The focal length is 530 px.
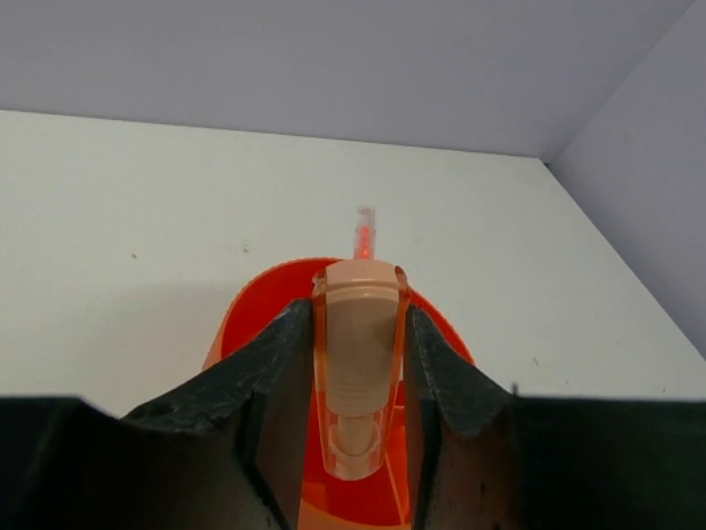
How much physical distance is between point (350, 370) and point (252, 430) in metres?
0.072

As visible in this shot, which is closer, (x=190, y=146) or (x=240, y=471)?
(x=240, y=471)

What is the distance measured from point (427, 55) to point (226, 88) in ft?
0.676

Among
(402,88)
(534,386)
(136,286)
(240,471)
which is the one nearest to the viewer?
(240,471)

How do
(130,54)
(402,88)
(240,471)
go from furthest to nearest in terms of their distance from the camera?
(402,88) > (130,54) > (240,471)

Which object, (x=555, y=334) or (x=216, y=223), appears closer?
(x=216, y=223)

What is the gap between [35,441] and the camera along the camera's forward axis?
1.34 inches

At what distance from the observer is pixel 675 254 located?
668 mm

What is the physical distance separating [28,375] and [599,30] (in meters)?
0.656

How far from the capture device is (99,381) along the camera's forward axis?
30.1 cm

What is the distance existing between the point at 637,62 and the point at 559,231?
10.28 inches

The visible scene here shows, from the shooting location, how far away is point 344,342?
140 millimetres

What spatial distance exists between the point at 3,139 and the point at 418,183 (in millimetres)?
381

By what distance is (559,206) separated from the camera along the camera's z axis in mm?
708

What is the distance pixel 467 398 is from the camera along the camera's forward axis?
0.270ft

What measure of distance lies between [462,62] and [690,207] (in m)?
0.362

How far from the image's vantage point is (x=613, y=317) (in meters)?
0.582

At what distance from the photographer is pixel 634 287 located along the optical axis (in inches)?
25.63

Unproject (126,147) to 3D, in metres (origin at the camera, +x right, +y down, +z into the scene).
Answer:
(-0.182, -0.094, 0.428)

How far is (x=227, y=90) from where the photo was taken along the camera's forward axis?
18.23 inches

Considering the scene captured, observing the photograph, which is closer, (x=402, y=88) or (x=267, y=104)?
(x=267, y=104)

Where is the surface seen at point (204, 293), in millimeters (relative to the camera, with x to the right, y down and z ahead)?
(-103, 19, 370)

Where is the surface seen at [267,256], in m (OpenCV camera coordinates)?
(-0.067, -0.006, 0.416)
